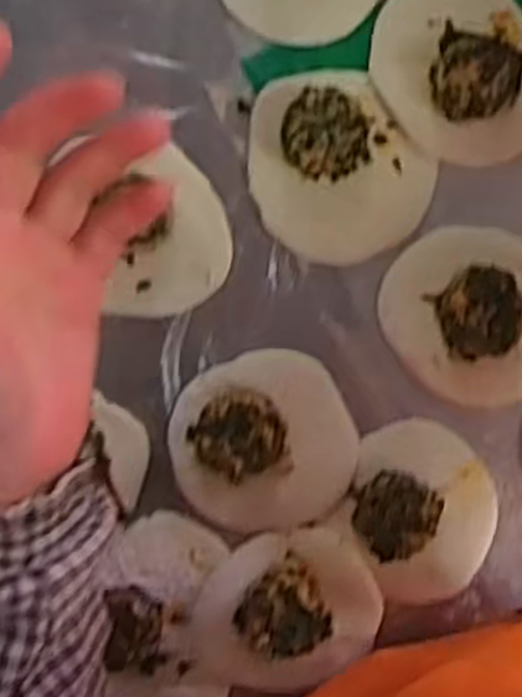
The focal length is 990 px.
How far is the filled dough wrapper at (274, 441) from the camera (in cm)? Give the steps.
Endpoints: (167, 441), (358, 441)
True size ≈ 9.5 cm
Apparent size = 358 - 167 = 191 px
Depth = focal length * true size / apparent size = 990 * 9.5 / 191 = 49.2 cm
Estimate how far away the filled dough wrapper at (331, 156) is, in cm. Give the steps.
Endpoints: (342, 70), (342, 266)
True size ≈ 9.4 cm
Apparent size = 266 - 70 = 196 px
Depth = focal length * true size / apparent size = 990 * 9.4 / 196 = 47.5 cm
